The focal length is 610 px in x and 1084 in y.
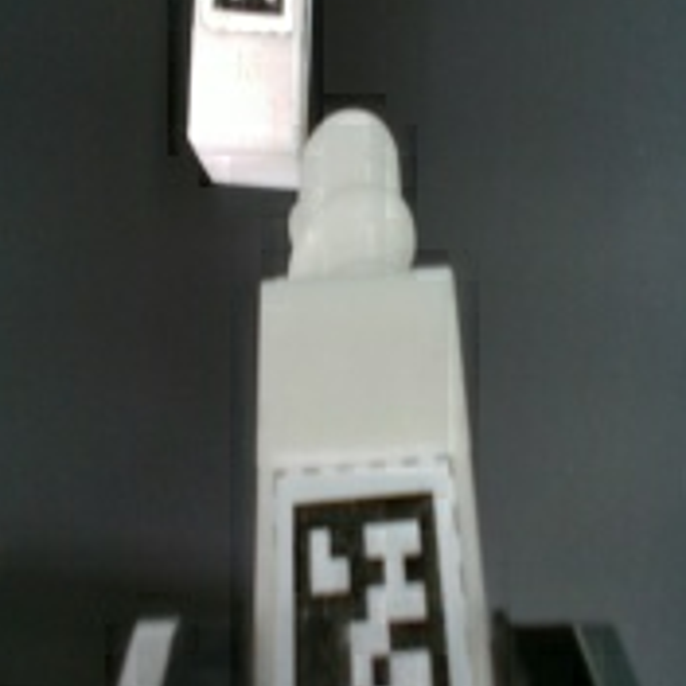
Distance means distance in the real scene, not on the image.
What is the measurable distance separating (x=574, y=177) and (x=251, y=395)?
0.108 metres

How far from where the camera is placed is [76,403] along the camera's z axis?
19.1 centimetres

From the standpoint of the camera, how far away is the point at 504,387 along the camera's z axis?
192mm

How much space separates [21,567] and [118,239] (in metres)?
0.064

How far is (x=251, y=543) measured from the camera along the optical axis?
0.189m

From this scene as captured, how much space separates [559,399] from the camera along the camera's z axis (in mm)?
192

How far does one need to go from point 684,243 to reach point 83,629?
0.645ft

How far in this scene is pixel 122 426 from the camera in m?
0.191

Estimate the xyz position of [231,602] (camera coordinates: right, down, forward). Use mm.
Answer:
(-34, 45, 188)

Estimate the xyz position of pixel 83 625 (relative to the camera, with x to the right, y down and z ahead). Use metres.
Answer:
(-0.079, 0.049, 0.188)

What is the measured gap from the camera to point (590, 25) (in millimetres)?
198

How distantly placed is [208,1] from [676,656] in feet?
0.570

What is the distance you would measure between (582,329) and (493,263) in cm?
3.0

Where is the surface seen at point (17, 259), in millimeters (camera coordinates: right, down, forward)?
(-103, -15, 194)

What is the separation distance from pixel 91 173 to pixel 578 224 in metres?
0.154

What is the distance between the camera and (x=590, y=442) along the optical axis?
0.191 metres

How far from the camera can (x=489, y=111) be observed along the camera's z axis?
0.196 metres

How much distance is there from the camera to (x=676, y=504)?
190 millimetres
